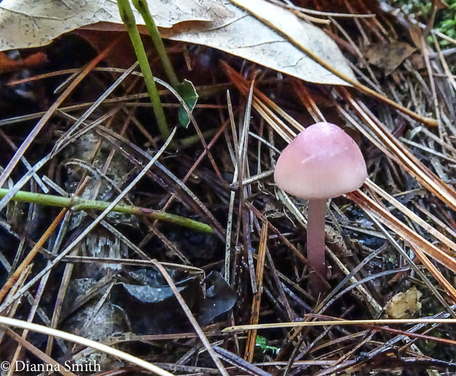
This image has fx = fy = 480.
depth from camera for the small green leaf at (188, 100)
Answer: About 4 inches.
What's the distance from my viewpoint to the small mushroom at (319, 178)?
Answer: About 4 inches.
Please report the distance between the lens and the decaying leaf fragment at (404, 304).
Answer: About 4 inches.
